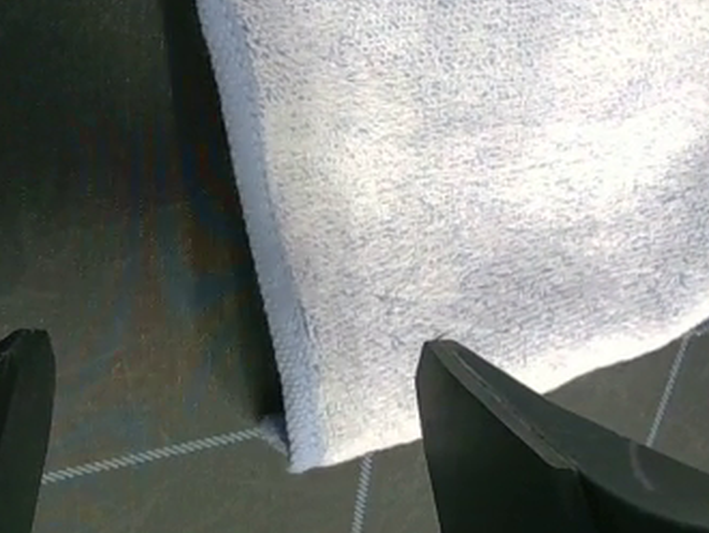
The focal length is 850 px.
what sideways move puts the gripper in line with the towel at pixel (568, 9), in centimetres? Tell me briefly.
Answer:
Approximately 7.3 cm right.
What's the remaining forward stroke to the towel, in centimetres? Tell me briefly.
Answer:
Approx. 7.6 cm.
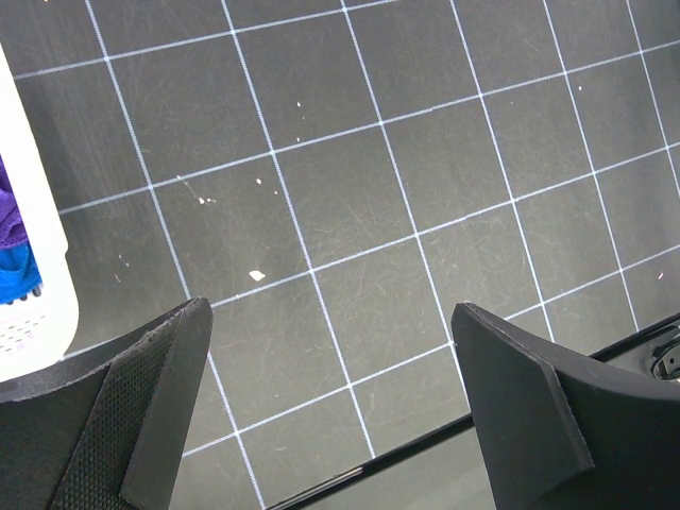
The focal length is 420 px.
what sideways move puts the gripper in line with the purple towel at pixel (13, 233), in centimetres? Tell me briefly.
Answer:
Approximately 21.8 cm left.
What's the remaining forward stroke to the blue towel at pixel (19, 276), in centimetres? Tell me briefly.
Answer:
Approx. 9.8 cm.
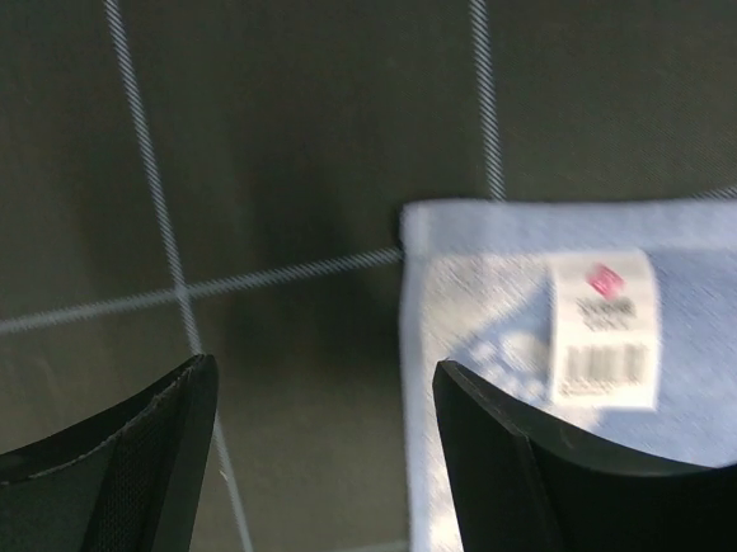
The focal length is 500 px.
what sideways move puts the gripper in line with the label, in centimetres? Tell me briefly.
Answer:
Approximately 8.6 cm right.
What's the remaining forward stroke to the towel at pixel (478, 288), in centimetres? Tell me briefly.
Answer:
Approx. 2.6 cm.
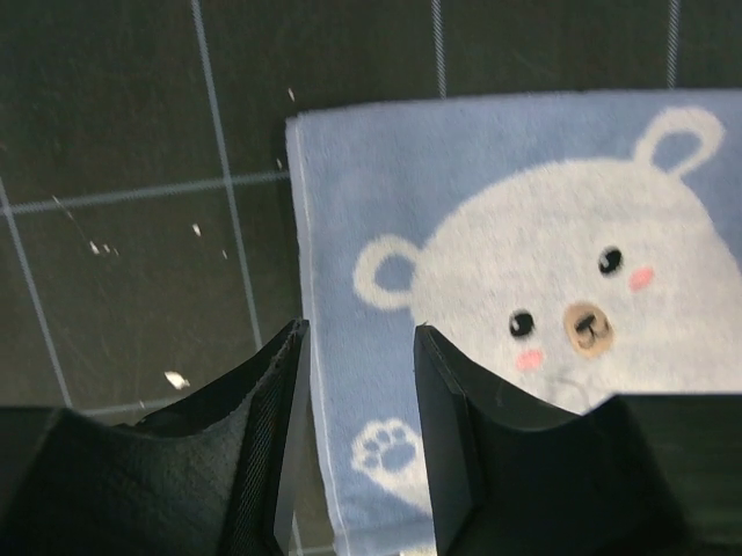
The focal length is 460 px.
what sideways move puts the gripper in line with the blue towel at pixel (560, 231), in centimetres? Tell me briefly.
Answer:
Approximately 9.6 cm right.
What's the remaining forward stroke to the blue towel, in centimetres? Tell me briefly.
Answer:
Approx. 7.8 cm.
